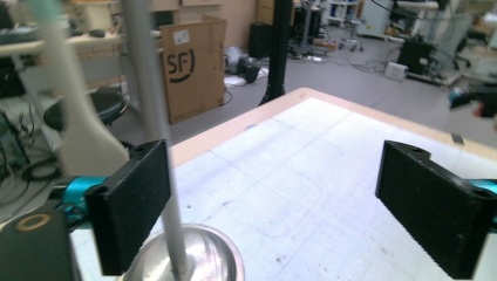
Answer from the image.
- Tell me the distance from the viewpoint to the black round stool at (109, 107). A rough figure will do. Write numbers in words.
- One thousand ninety millimetres
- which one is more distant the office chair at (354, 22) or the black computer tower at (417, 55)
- The office chair
